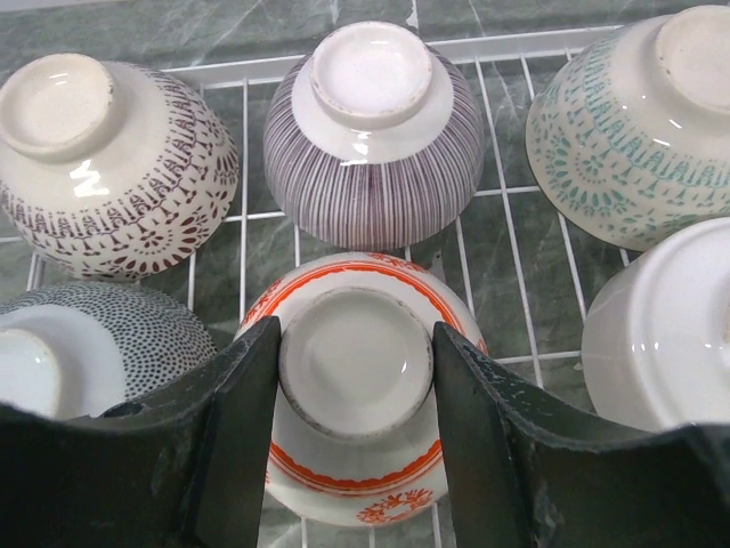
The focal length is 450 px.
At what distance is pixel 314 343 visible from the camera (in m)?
0.14

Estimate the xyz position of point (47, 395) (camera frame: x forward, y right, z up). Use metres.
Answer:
(0.142, -0.102, -0.038)

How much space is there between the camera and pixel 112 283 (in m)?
0.19

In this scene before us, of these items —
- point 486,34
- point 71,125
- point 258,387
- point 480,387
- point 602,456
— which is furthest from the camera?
point 486,34

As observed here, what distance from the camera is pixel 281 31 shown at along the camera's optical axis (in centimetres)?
32.2

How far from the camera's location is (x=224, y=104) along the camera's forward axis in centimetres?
30.2

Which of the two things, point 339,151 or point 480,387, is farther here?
point 339,151

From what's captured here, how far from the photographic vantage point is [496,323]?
0.25 meters

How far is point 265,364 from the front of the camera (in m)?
0.12

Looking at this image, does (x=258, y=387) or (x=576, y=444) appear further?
(x=258, y=387)

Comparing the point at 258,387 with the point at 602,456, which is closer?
the point at 602,456

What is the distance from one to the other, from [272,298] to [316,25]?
9.79 inches

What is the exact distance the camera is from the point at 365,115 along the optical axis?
0.17 meters

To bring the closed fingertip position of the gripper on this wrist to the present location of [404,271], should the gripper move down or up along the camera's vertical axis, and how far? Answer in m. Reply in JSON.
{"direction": "up", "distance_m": 0.021}

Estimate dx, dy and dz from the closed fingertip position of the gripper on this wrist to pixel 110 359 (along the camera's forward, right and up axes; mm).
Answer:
(9, -92, -11)

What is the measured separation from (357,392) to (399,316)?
0.03 m

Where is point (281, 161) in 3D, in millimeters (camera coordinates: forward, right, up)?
(198, -37, 51)

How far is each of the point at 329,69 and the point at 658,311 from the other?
0.507ft

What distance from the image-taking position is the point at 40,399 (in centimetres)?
14.1

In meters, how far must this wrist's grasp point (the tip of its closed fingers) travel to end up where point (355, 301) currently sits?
0.01

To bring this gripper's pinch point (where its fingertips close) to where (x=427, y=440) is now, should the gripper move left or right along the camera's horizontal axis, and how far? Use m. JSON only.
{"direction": "right", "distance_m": 0.019}

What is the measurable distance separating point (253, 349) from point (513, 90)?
26.9 centimetres

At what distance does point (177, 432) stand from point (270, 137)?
16.1 centimetres

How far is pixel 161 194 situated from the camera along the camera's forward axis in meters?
0.19

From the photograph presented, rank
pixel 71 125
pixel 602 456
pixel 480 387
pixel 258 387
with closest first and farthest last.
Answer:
pixel 602 456, pixel 480 387, pixel 258 387, pixel 71 125

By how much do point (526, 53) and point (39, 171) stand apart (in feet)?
0.82

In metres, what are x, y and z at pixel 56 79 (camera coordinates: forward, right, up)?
(0.180, -0.125, 0.081)
